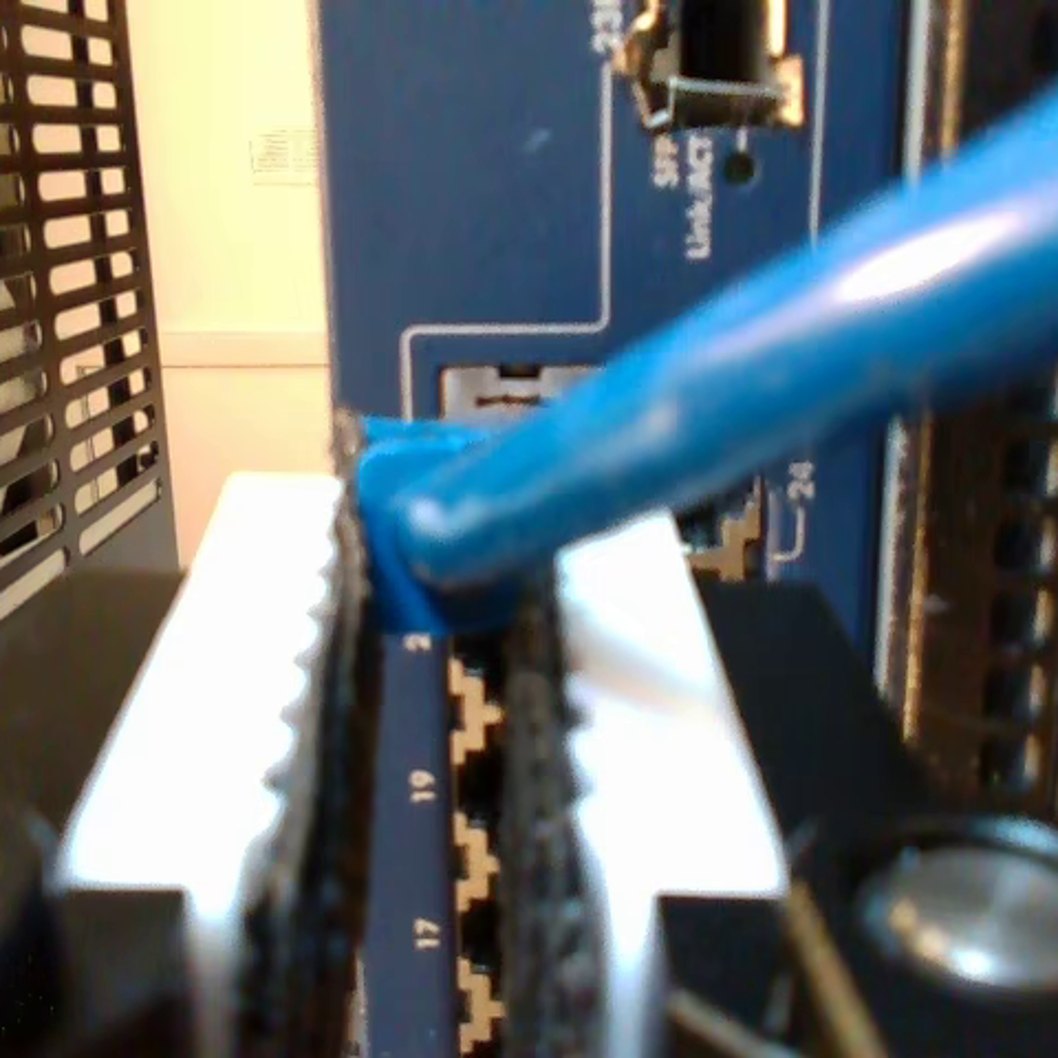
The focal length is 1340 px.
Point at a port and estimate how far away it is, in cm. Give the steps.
Position in the image: (708, 65)
Endpoints: (616, 67), (801, 59)
Apparent span = √((801 - 616)² + (67 - 59)²) = 185 px
True span ≈ 1.4 cm
Distance = focal length × true span / apparent span = 1340 × 1.4 / 185 = 10.1 cm
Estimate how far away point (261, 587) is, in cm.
9.2
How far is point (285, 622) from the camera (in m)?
0.09
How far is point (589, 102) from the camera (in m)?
0.10
